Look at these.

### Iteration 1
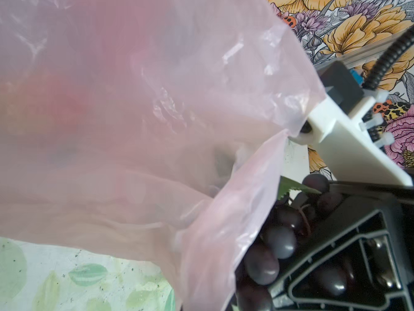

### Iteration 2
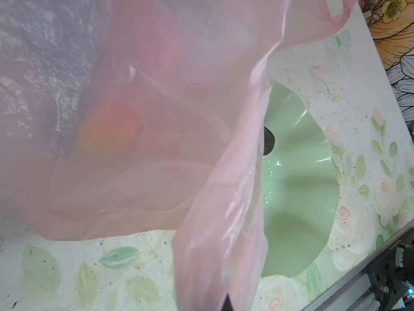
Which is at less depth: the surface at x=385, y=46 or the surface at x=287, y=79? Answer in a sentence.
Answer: For the surface at x=385, y=46 versus the surface at x=287, y=79, closer to the camera is the surface at x=287, y=79.
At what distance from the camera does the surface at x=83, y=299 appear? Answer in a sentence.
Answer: From where the picture was taken, the surface at x=83, y=299 is about 19.8 centimetres away.
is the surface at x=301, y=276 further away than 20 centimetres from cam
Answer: Yes
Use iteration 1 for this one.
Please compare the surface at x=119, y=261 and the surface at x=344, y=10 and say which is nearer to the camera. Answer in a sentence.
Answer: Comparing the surface at x=119, y=261 and the surface at x=344, y=10, the smaller distance from the camera belongs to the surface at x=119, y=261.
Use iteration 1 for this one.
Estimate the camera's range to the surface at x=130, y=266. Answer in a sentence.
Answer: The range from the camera to the surface at x=130, y=266 is 24.7 centimetres.
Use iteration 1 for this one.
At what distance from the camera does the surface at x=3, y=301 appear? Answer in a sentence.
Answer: The surface at x=3, y=301 lies at roughly 17.1 centimetres from the camera.
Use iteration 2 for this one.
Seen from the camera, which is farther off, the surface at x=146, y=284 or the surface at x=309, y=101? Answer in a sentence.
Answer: Between the surface at x=146, y=284 and the surface at x=309, y=101, the greater distance from the camera belongs to the surface at x=309, y=101.
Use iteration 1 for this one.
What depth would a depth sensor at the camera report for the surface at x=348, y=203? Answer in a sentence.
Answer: The surface at x=348, y=203 has a depth from the camera of 12.5 centimetres.
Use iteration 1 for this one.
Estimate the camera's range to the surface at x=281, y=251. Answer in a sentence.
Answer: The distance from the camera to the surface at x=281, y=251 is 11.7 centimetres.
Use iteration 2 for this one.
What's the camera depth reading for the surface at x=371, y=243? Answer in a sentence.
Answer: The image puts the surface at x=371, y=243 at a depth of 38.4 centimetres.
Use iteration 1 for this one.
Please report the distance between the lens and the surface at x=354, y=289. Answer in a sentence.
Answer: The distance between the camera and the surface at x=354, y=289 comes out to 12.2 centimetres.
